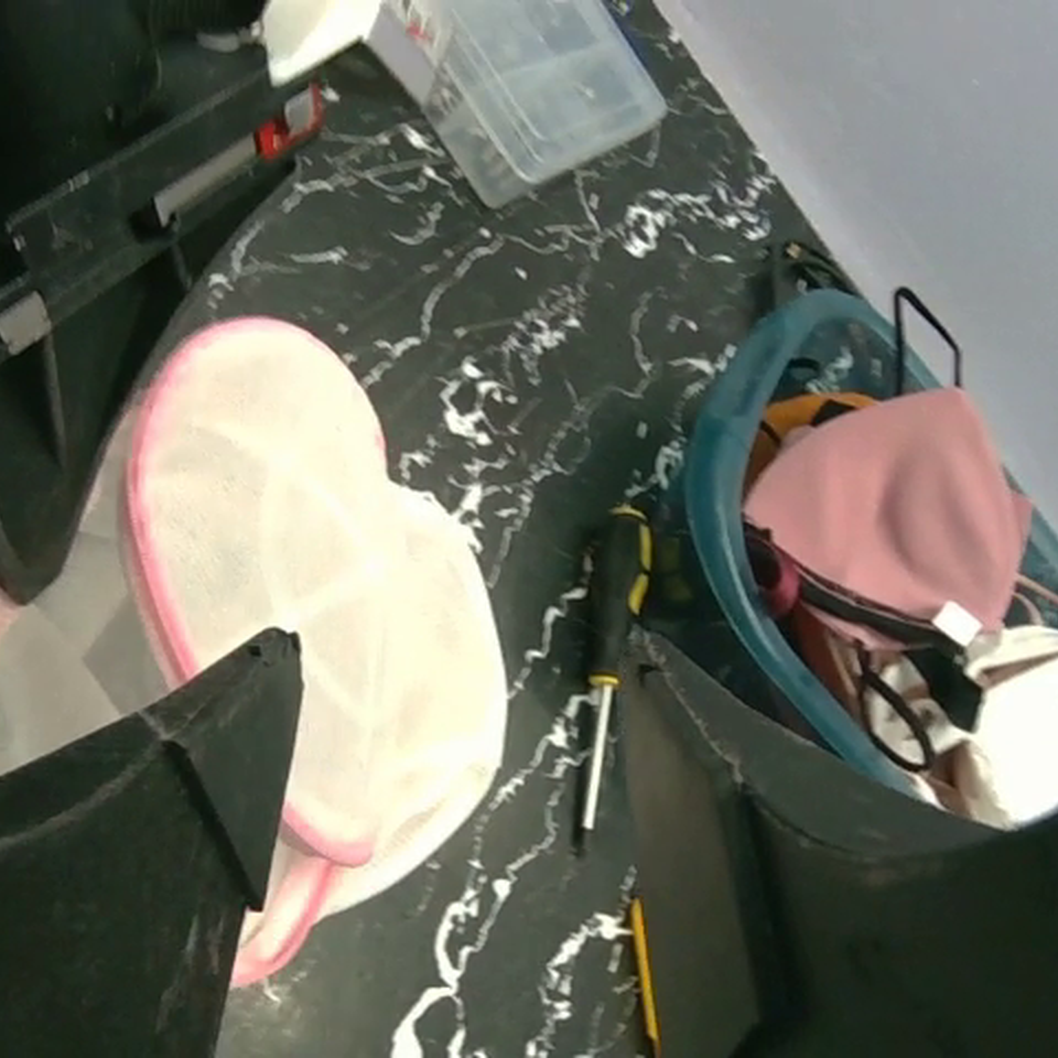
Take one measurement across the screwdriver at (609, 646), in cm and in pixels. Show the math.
Physical size ≈ 15.0 cm
Edges: (580, 838), (631, 507)
Apparent size = √((631 − 580)² + (838 − 507)²) = 335 px
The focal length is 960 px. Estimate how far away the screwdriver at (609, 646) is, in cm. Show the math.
Depth = focal length × physical size / apparent size = 960 × 15.0 / 335 = 43.0 cm
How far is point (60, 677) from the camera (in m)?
0.239
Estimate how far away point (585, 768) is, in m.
0.415
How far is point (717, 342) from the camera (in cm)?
57.2
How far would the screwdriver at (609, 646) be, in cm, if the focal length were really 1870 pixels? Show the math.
Depth = focal length × physical size / apparent size = 1870 × 15.0 / 335 = 83.7 cm
